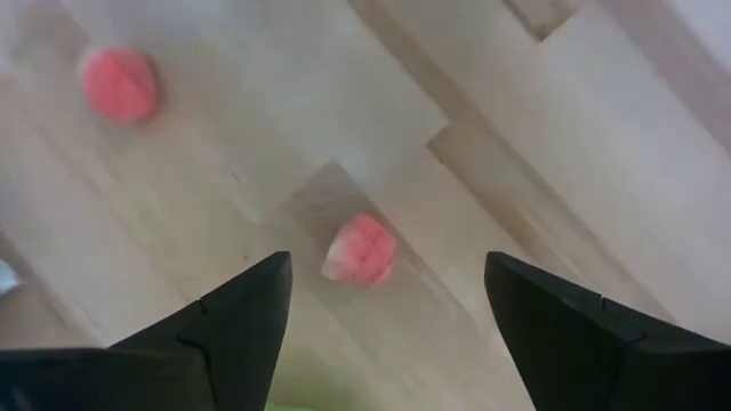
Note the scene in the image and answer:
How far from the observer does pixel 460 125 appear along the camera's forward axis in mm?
142

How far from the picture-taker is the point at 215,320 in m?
0.067

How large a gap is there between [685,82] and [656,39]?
0.022 meters

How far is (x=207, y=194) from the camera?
145 mm

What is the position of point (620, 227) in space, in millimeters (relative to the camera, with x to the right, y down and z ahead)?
(112, 9, 155)

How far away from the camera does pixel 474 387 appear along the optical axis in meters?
0.177

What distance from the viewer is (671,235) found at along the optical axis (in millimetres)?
156

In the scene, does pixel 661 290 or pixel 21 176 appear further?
pixel 661 290

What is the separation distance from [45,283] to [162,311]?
0.046 metres

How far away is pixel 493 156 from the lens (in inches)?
5.74

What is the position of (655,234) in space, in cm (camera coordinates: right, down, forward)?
(12.7, 1.2, 15.6)

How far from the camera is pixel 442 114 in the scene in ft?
0.462

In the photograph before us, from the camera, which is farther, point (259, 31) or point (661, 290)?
point (661, 290)

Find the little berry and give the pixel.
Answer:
[360,250]

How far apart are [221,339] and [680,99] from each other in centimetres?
18.2

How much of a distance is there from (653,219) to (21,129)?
0.249 meters

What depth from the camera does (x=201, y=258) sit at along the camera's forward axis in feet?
0.496
